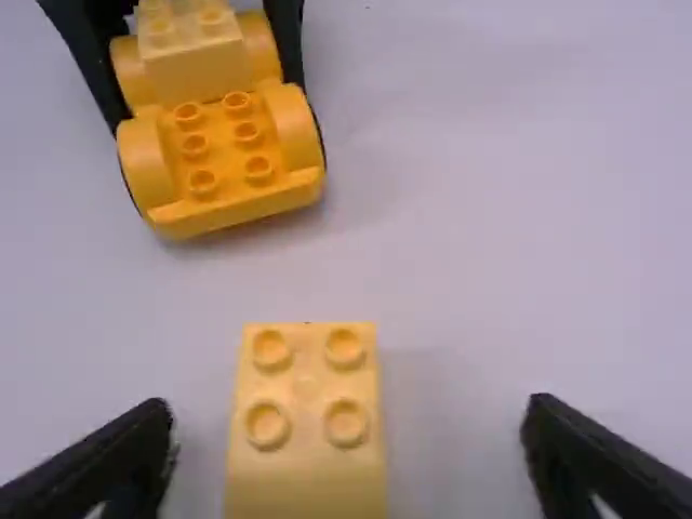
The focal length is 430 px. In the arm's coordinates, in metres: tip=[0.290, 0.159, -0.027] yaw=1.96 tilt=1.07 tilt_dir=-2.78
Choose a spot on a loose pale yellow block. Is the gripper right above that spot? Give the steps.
Loose pale yellow block: pixel (305, 423)
Where the gripper would land: (350, 420)
Error right in the picture ≈ -0.009 m
Error up in the picture ≈ -0.004 m
Picture right, in the arm's axes = (cos(yaw), sin(yaw)) = (cos(1.96), sin(1.96)) = (-0.379, 0.925)
Picture up, in the arm's axes = (-sin(yaw), cos(yaw)) = (-0.925, -0.379)
Move = error right · picture right + error up · picture up = -0.009 · (-0.379, 0.925) + (-0.004) · (-0.925, -0.379) = (0.007, -0.007) m
New position = tip + move = (0.290, 0.159) + (0.007, -0.007) = (0.297, 0.152) m
Length of the move = √(0.007² + (-0.007)²) = 0.010 m
Lined up (within 0.02 m)? 0.010 < 0.02, so yes
